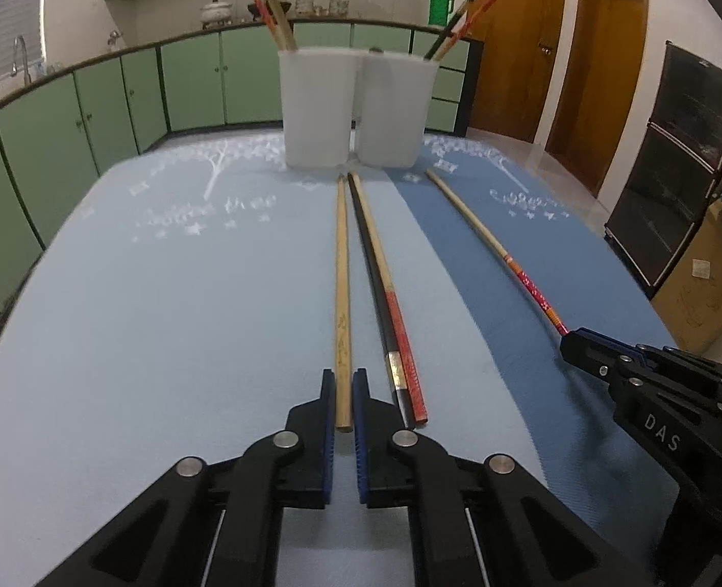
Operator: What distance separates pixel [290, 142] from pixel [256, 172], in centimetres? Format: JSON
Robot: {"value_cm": 4.5}
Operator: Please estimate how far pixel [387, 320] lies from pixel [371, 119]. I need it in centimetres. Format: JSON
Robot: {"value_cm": 20.9}
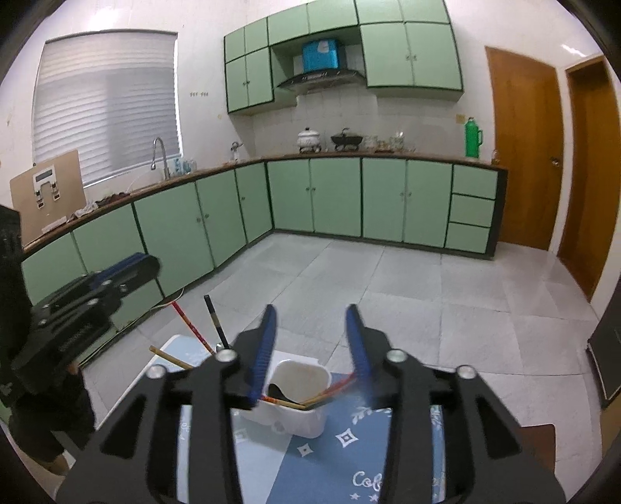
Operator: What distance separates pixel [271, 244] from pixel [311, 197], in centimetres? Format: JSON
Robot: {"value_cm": 58.1}
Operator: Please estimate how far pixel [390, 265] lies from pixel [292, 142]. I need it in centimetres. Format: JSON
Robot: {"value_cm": 178.1}
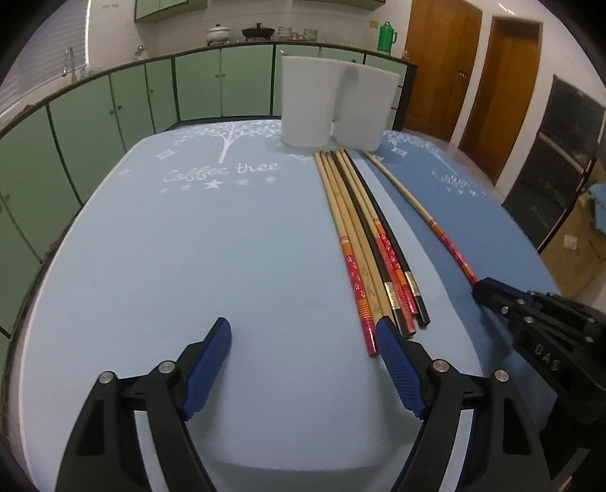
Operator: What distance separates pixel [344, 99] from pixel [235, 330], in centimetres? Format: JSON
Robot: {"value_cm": 28.0}
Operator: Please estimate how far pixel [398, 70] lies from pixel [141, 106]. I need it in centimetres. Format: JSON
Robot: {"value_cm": 205.8}
